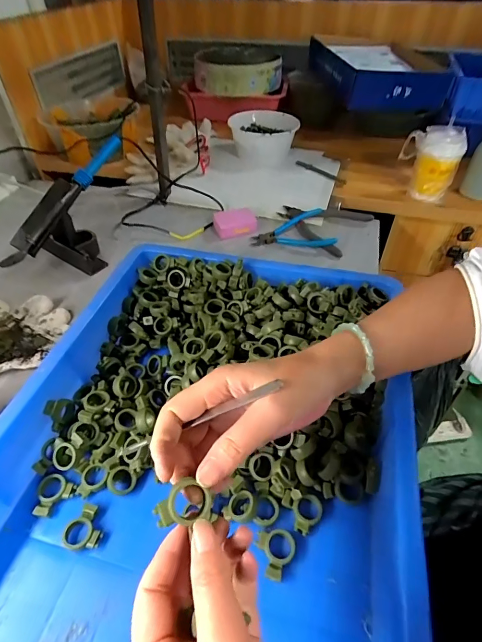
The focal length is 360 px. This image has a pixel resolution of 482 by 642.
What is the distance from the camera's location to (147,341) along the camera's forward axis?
0.47 metres

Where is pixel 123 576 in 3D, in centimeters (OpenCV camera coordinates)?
(-10.1, 21.8, 31.0)

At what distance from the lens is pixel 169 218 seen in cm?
75.3

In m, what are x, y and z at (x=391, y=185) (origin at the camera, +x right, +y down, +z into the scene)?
(0.334, -0.300, 0.802)

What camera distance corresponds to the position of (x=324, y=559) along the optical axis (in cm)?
31.5

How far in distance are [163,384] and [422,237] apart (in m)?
0.67

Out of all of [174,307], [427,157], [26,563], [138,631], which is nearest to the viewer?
[138,631]

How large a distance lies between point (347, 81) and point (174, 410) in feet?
2.94

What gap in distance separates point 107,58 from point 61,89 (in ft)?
0.73

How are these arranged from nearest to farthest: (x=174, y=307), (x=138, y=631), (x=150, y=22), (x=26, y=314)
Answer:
1. (x=138, y=631)
2. (x=174, y=307)
3. (x=26, y=314)
4. (x=150, y=22)

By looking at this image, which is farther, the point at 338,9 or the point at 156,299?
the point at 338,9

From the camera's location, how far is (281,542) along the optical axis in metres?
0.33

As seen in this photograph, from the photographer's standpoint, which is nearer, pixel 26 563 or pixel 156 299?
pixel 26 563

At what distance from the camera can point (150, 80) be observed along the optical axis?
25.61 inches

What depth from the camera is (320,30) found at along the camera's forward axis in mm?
1075

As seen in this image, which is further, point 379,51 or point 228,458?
point 379,51

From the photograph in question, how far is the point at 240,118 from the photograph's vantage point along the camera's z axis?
92.4 cm

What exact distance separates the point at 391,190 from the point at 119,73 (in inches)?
42.00

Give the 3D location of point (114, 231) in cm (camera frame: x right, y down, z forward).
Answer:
(-24.7, -17.4, 71.0)

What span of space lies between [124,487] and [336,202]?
0.67 meters

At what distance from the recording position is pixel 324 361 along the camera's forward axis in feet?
0.90

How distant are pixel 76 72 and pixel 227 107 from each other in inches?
18.62

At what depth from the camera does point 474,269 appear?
0.34 meters
